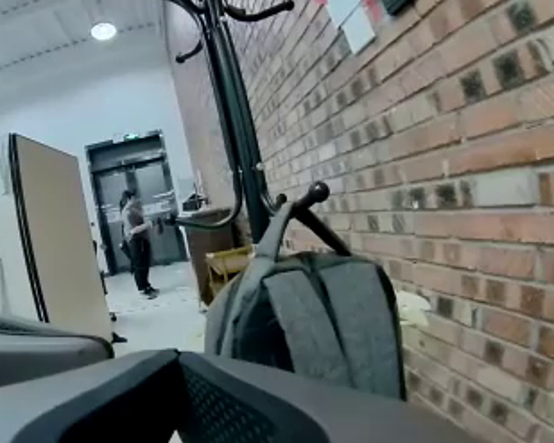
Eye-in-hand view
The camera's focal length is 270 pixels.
**So which is further, the pole @ (225, 86) or the spot at pixel (149, 54)?**
Probably the spot at pixel (149, 54).

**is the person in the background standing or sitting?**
the person is standing.

**What's the camera depth reading for the backpack @ (323, 312)?**
About 1.0 ft from the camera.

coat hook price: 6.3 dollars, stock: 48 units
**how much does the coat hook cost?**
the coat hook costs 6.3 dollars.

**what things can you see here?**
backpack, coat rack, brick wall, person, door, ceiling light, partition

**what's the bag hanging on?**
it's hanging from a hook on the black coat rack.

